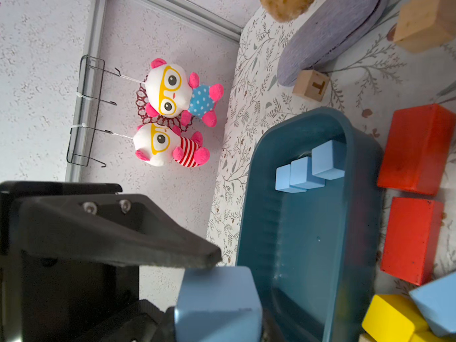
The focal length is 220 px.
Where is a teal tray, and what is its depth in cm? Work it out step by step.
Pixel: (307, 244)
Edges: (240, 237), (376, 253)
Size in the image = sqrt((376 - 240)^2 + (253 - 237)^2) = 137 px
Physical size: about 16.5 cm
Depth = focal length * physical size / size in the image = 220 * 16.5 / 137 = 26.5 cm
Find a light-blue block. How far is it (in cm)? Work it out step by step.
Pixel: (219, 308)
Edges: (175, 329), (261, 328)
Size in the image = sqrt((261 - 175)^2 + (329 - 328)^2) = 86 px
Physical size: about 2.9 cm
Depth = focal length * physical size / size in the image = 220 * 2.9 / 86 = 7.4 cm
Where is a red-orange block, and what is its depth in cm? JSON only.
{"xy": [422, 127], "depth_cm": 16.5}
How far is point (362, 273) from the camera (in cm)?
18.6
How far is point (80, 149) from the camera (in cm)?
57.1
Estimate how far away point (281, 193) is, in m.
0.33
